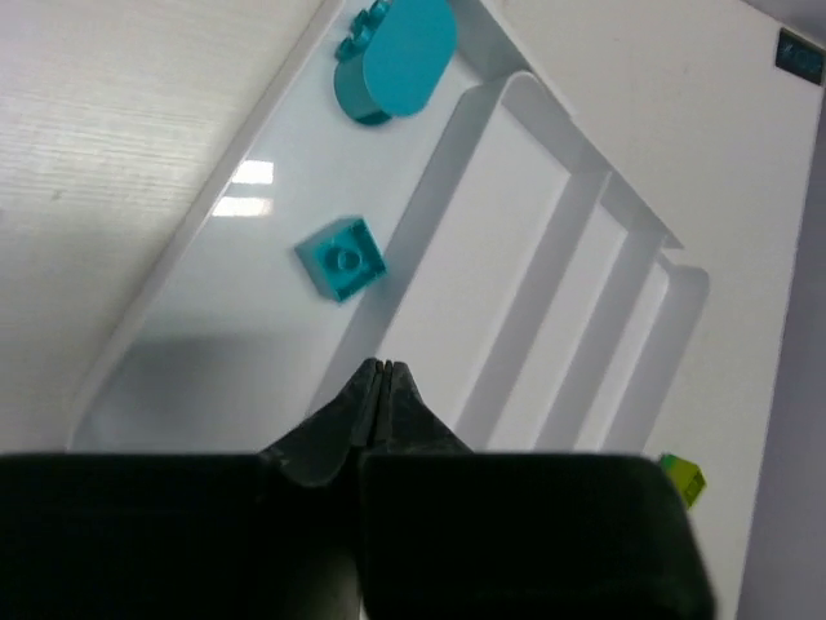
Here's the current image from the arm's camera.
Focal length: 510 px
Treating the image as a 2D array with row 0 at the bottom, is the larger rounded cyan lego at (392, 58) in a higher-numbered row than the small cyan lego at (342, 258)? yes
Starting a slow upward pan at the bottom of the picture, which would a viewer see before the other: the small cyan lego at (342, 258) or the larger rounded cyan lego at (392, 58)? the small cyan lego
